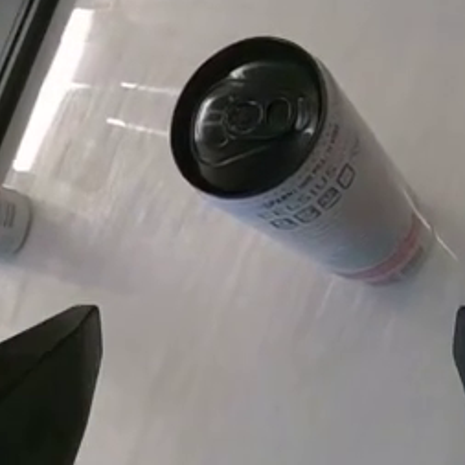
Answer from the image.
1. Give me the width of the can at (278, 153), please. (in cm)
Close to 4.9 centimetres.
